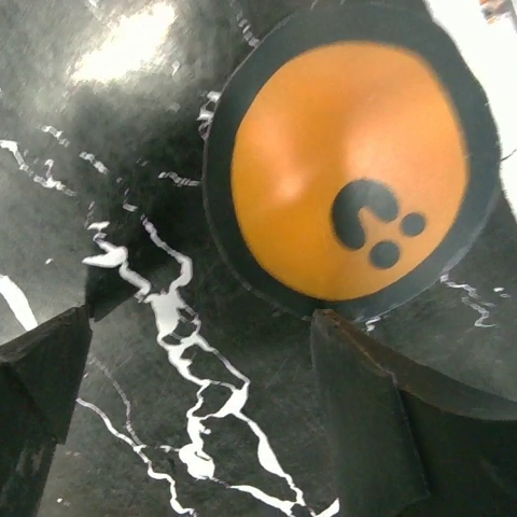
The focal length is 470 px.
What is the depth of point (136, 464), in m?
0.188
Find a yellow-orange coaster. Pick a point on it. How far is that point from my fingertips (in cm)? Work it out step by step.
Where the fingertips would meet: at (196, 318), depth ~ 14.9 cm
Yellow-orange coaster: at (352, 150), depth ~ 12.8 cm
Forward = object depth - fingertip depth = 12.8 - 14.9 = -2.1 cm
Right of the fingertips ~ 4.4 cm
Down from the fingertips ~ -4.9 cm
Straight-line distance = sqrt(forward**2 + right**2 + down**2) = sqrt((-2.1)**2 + 4.4**2 + (-4.9)**2) = 6.9 cm
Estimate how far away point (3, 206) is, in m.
0.138
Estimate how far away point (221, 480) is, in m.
0.193
